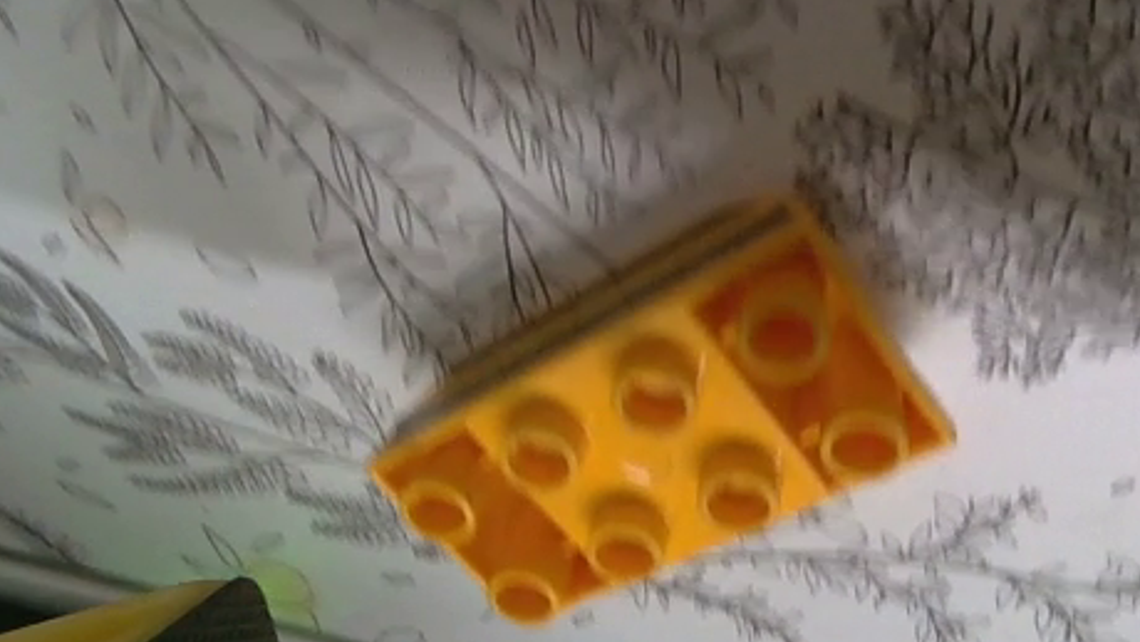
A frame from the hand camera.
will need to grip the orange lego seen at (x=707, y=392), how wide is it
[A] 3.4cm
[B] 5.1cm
A
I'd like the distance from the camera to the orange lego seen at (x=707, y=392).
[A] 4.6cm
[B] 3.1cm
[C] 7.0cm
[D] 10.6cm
D
